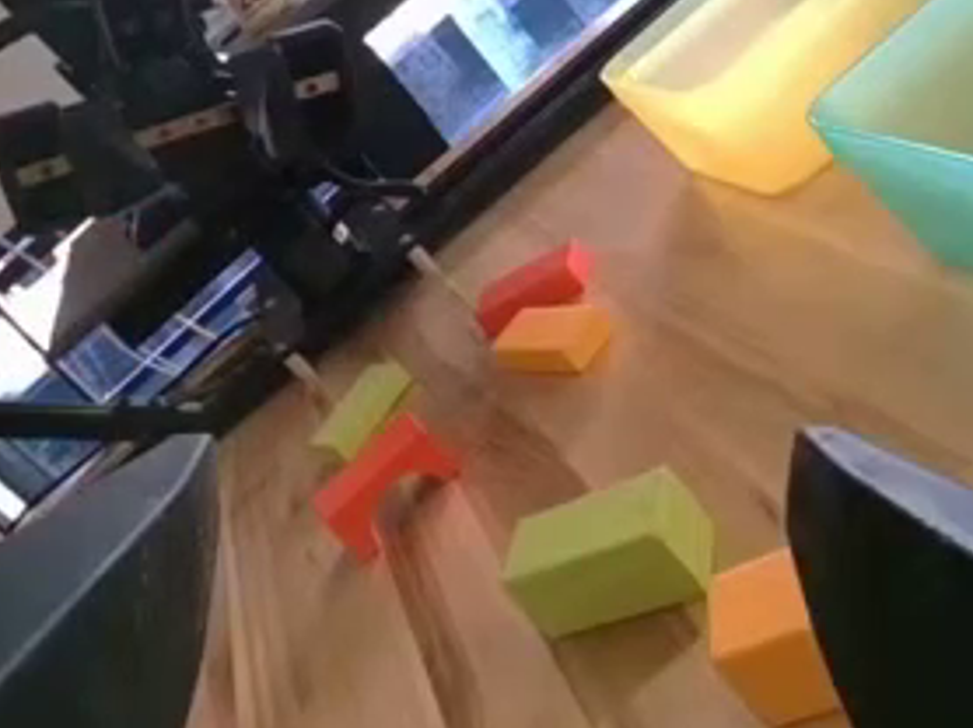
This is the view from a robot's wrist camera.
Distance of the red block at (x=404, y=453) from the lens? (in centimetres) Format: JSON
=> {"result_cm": 53.4}
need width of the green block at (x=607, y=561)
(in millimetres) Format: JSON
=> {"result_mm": 38}
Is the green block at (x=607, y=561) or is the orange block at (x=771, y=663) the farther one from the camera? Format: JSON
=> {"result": "green block"}
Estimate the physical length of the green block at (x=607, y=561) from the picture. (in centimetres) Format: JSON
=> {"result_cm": 6.7}
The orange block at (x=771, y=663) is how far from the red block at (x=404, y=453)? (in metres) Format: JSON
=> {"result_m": 0.267}
